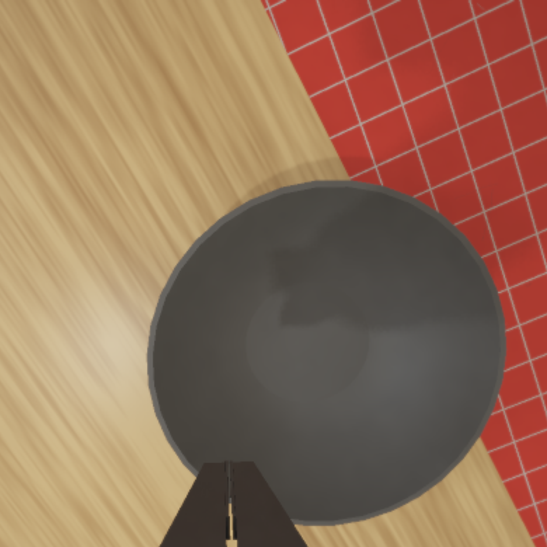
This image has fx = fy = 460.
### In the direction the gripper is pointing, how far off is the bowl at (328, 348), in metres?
0.121 m

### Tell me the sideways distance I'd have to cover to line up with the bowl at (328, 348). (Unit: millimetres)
63 mm right

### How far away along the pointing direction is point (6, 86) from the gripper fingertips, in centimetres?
12.7 cm

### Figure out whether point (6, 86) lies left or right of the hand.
Left

